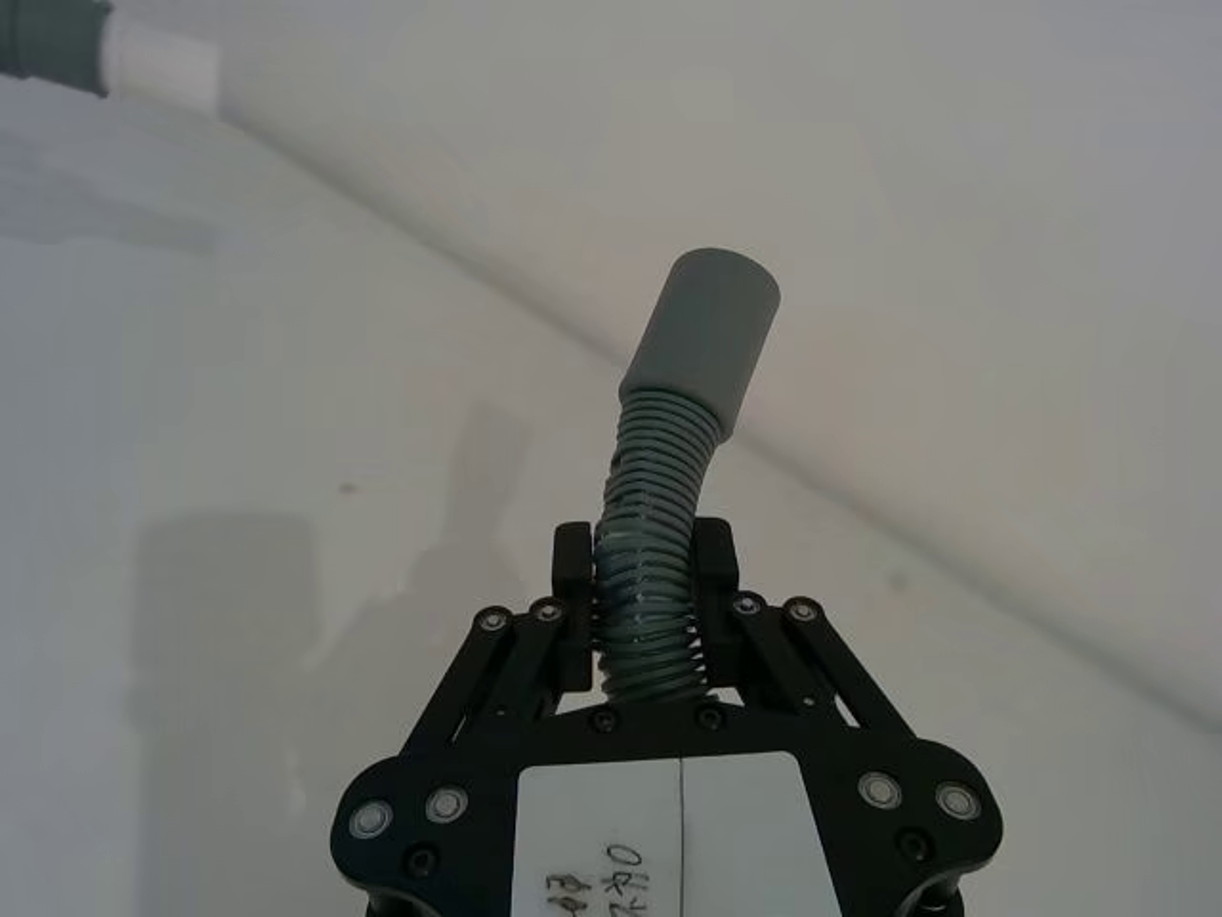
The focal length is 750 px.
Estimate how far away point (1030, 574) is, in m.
0.390
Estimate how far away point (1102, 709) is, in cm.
38.1
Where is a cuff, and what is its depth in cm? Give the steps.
Position in the image: (705, 329)
Edges: (652, 316), (757, 361)
Size in pixels = sqrt((757 - 652)^2 + (361 - 316)^2) = 114 px
Actual size ≈ 2.7 cm
Distance = focal length * actual size / size in pixels = 750 * 2.7 / 114 = 17.8 cm
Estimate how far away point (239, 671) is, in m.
0.221
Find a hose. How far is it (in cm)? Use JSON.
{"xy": [655, 524], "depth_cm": 15.9}
